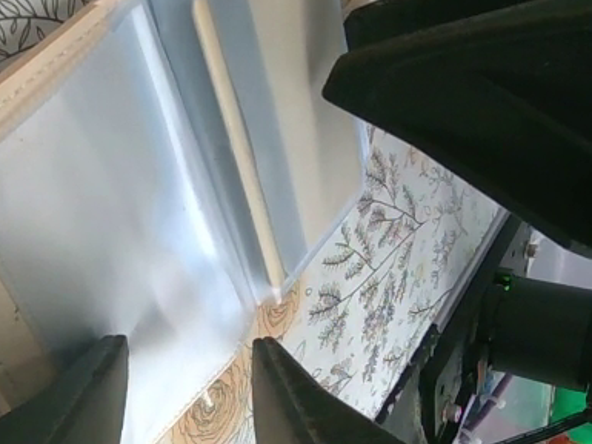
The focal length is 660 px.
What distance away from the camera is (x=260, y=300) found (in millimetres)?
191

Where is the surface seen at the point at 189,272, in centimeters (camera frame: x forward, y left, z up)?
(16.0, 2.6, -1.2)

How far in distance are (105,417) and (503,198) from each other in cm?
11.5

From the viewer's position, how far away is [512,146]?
176 millimetres

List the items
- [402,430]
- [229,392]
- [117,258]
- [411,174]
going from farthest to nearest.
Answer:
[402,430], [411,174], [229,392], [117,258]

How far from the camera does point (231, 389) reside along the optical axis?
0.655ft

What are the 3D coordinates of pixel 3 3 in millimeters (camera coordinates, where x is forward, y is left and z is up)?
(112, 51, 39)

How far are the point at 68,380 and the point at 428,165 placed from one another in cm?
24.7

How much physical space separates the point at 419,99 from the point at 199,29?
0.060m

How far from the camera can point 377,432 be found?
91 millimetres

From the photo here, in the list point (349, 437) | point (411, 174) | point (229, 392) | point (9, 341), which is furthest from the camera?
point (411, 174)

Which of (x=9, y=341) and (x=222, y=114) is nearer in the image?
(x=9, y=341)

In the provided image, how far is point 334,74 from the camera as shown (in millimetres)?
176

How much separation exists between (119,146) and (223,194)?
3.6 centimetres

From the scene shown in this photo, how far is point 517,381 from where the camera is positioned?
20.53 inches

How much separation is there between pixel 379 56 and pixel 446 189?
0.646ft

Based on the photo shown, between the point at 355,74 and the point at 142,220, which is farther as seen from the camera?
the point at 355,74

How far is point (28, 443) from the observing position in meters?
0.079

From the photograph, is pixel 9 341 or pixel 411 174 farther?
pixel 411 174

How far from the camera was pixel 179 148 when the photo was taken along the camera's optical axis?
5.88 inches

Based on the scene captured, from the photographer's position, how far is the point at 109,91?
0.422 feet

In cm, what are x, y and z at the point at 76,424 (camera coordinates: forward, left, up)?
(8.8, 3.1, -2.8)

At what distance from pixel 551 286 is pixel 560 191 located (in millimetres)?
266
